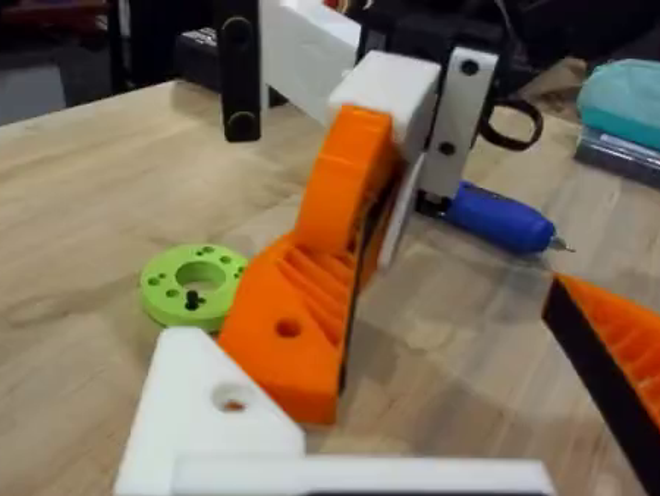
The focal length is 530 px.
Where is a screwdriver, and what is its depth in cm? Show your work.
Position in the image: (506, 222)
Opposite edges: (502, 246), (522, 204)
Size in the image = √((522 - 502)² + (246 - 204)²) = 47 px
True size ≈ 4.5 cm
Depth = focal length × true size / size in the image = 530 × 4.5 / 47 = 50.7 cm
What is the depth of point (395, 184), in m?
0.229
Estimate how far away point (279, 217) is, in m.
0.528
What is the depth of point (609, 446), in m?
0.360
